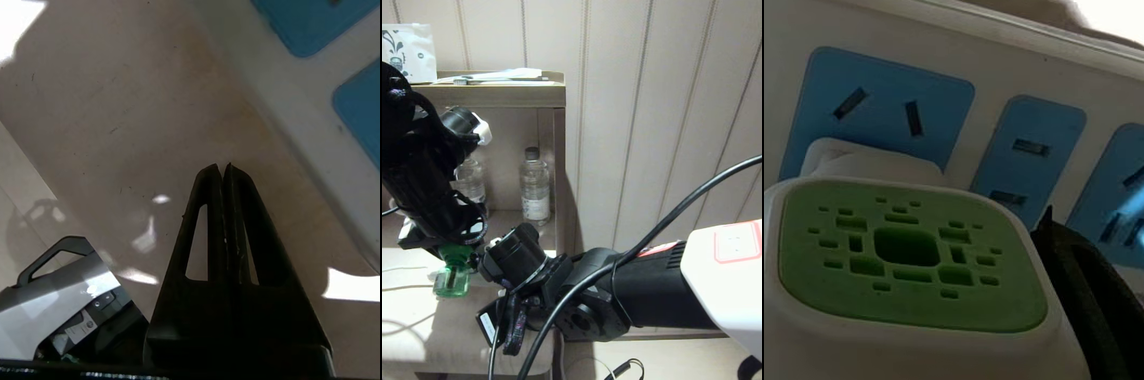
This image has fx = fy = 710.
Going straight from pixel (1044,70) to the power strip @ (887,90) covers 3.0 cm.
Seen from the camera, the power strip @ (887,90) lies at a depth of 13.2 cm.
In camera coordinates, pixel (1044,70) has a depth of 13.9 cm.
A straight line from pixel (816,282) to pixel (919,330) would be 1.3 cm long.
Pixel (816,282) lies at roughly 7.8 cm from the camera.
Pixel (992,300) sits 8.3 cm from the camera.
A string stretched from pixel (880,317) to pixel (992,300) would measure 1.4 cm.
